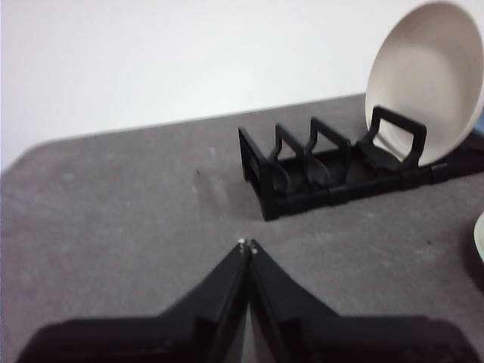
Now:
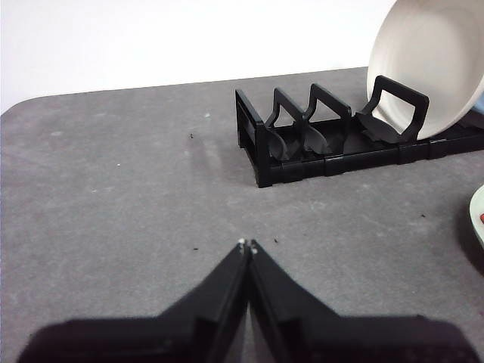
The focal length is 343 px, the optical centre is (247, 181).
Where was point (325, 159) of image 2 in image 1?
[329, 189]
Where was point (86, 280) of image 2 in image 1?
hidden
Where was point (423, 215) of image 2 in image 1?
[429, 243]
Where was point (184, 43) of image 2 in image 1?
[187, 82]
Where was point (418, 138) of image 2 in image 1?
[419, 164]
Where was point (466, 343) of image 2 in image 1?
on the gripper
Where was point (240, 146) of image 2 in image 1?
[246, 179]
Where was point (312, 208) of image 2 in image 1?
[319, 240]
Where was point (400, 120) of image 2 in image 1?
[400, 146]
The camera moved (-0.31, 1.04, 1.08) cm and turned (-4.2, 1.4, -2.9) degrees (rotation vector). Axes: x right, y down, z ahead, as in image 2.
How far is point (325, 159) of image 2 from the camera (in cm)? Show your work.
In image 1: (329, 189)
Lens distortion: small
With the camera's turn undone = (329, 189) rotated by (4.2, -1.4, 2.9) degrees = (320, 168)
Shift in y = 168 - 159 = 9 px, too small to triangulate
Depth by eye ~ 39.4 cm
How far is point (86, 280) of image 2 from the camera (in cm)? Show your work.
In image 1: hidden, so can't triangulate
Depth by eye ~ 28.1 cm
